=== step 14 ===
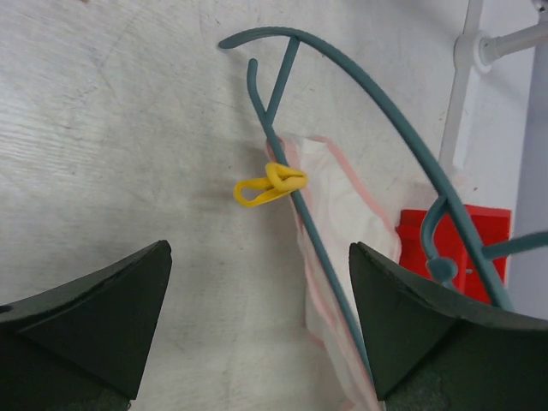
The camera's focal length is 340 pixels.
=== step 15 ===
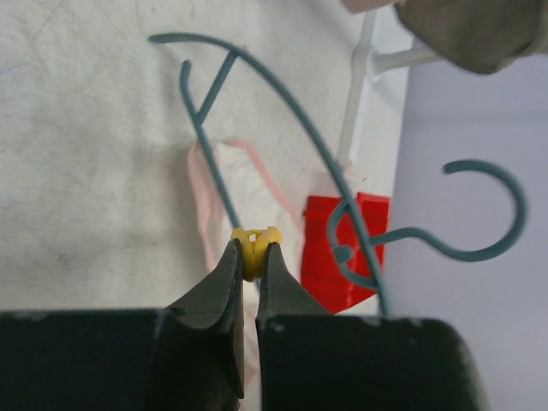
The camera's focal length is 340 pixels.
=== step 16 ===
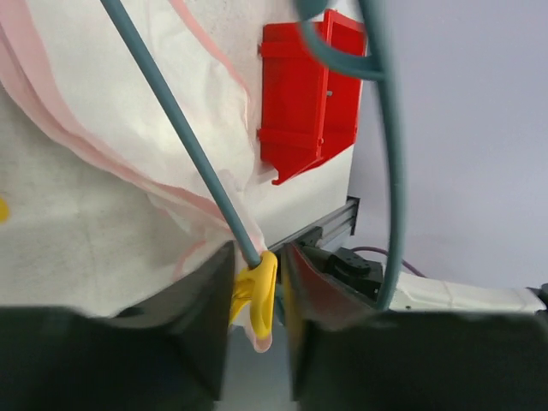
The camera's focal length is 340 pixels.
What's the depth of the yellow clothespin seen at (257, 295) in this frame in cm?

roughly 17 cm

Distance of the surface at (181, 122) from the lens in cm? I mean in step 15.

roughly 28 cm

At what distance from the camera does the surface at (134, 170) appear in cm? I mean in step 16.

roughly 25 cm

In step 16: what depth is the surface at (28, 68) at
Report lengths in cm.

roughly 18 cm

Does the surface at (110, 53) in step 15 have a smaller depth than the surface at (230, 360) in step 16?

yes

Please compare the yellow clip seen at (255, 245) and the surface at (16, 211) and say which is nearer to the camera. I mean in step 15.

the yellow clip seen at (255, 245)

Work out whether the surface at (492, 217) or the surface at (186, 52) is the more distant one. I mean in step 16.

the surface at (492, 217)

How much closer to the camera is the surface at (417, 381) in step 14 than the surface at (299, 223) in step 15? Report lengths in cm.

37 cm

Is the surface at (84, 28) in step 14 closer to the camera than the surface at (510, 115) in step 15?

yes

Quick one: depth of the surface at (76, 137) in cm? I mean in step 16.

roughly 21 cm

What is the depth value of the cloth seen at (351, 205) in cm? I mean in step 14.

roughly 34 cm

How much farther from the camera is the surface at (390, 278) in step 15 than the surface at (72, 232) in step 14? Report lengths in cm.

59 cm

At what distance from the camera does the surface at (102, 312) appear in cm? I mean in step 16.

roughly 26 cm

